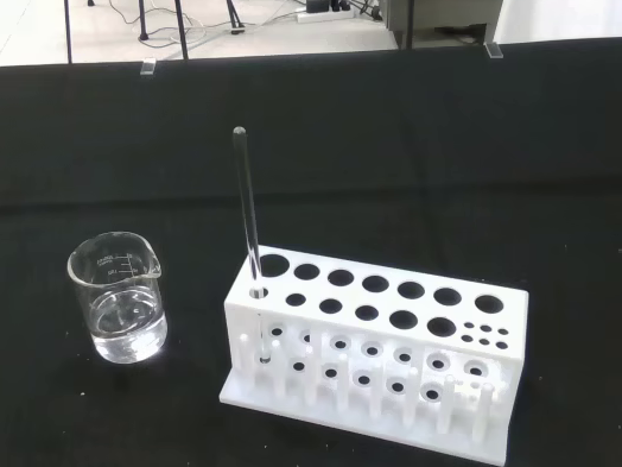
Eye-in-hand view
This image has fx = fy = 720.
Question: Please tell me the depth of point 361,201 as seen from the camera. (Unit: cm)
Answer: The depth is 79.7cm.

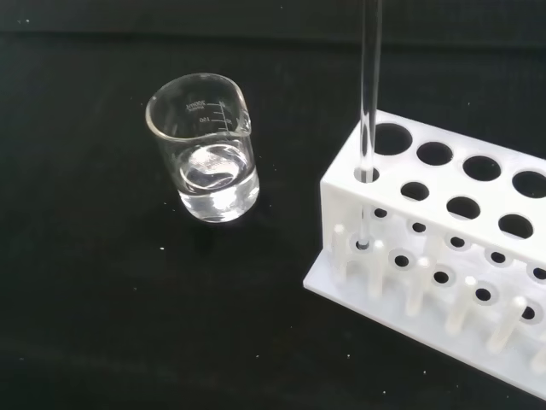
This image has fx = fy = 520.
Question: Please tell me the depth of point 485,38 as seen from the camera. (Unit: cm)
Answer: The depth is 51.1cm.

